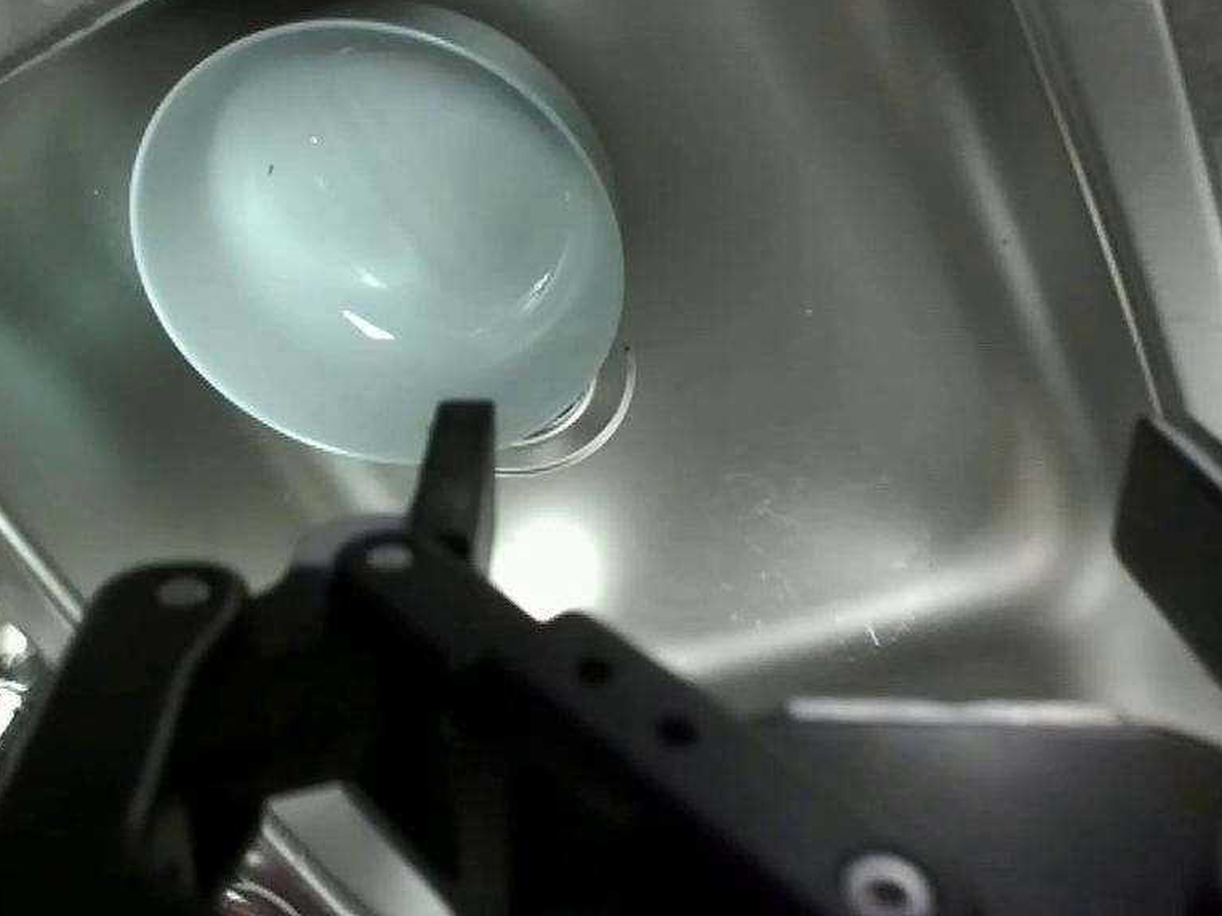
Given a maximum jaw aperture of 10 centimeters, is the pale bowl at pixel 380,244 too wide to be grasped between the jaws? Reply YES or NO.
YES
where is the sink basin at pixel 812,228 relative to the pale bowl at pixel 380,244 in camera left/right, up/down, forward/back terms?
right: 17.2 centimeters; up: 0.5 centimeters; back: 1.9 centimeters
